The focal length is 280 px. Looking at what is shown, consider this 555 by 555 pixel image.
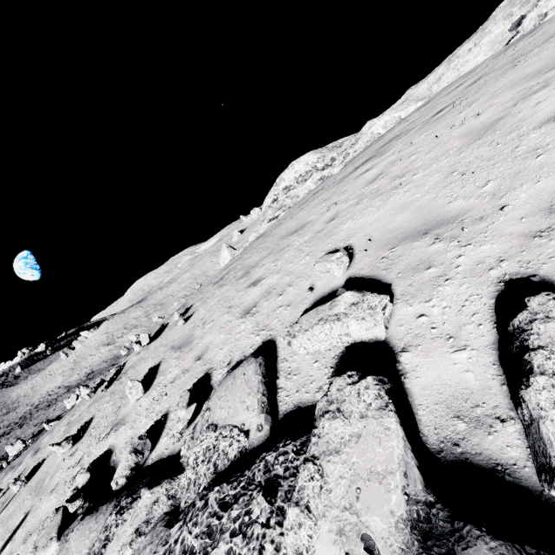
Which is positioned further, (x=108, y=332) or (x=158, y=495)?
(x=108, y=332)

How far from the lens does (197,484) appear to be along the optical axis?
284 cm

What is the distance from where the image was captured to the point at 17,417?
169ft

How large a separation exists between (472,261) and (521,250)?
401mm

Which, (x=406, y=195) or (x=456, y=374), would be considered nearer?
(x=456, y=374)

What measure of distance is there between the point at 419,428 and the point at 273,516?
1.27 m

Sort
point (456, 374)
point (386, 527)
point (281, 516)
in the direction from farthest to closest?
point (456, 374) → point (281, 516) → point (386, 527)

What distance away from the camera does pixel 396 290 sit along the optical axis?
3390mm

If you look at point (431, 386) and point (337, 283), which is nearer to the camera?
point (431, 386)

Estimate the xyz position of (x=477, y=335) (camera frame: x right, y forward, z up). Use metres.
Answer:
(1.71, 2.38, -0.49)

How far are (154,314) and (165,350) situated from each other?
61391 millimetres

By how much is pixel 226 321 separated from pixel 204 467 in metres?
3.41

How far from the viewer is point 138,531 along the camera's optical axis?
9.19 ft

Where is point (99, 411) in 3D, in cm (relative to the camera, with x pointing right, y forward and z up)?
(-469, 739, -353)

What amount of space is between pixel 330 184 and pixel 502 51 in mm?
5988

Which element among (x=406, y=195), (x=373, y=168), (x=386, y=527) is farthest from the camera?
(x=373, y=168)

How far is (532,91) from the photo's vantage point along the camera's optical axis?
183 inches

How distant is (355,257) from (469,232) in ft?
5.30

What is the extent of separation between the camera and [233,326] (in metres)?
5.73

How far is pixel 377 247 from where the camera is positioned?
14.2 ft

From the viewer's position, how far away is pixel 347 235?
534 cm

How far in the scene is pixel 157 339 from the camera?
919 centimetres

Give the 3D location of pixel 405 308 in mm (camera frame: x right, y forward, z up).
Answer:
(1418, 3101, -342)
